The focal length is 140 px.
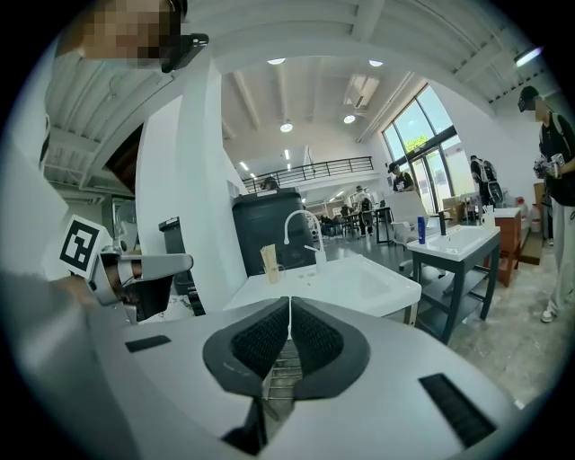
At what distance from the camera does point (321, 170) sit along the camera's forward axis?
5854mm

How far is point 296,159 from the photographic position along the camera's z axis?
19.009ft

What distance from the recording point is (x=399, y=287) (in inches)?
14.02

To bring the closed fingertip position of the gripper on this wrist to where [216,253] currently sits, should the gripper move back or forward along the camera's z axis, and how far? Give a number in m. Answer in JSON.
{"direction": "forward", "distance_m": 0.492}

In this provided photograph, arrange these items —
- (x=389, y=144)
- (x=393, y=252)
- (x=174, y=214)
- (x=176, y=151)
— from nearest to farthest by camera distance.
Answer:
(x=176, y=151), (x=174, y=214), (x=393, y=252), (x=389, y=144)

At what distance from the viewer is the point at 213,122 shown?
0.673 meters

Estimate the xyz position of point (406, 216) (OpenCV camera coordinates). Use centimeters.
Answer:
(125.4, -12.6, 120.2)

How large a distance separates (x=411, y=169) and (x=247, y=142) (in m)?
6.931

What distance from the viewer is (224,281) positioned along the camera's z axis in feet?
1.978

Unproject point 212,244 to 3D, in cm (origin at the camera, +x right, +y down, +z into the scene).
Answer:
(-38.2, 7.9, 59.6)

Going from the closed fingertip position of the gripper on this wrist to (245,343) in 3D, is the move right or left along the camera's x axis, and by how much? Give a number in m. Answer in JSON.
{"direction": "left", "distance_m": 0.019}

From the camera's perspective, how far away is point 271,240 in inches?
35.85

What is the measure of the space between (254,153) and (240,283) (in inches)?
242.45

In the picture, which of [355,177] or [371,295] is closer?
[371,295]

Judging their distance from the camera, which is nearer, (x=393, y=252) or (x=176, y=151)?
(x=176, y=151)

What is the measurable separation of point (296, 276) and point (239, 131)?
6.773 metres

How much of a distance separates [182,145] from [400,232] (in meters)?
1.887

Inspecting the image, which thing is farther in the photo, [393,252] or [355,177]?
[355,177]

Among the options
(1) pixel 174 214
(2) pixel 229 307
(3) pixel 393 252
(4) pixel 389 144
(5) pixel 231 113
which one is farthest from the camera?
(4) pixel 389 144

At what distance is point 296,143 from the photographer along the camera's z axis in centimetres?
549.0

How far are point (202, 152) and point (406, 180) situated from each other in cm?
319.1

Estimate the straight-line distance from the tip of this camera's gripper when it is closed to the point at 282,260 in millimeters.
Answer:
834

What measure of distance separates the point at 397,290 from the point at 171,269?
1.852 feet

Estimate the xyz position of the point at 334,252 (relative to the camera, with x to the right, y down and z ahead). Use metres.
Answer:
(1.009, 0.547, 3.027)

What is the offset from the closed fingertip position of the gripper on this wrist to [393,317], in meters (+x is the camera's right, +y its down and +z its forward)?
(0.315, 0.217, 0.199)

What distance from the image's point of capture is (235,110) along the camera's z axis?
3.998 m

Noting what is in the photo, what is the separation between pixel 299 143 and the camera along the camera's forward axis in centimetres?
549.5
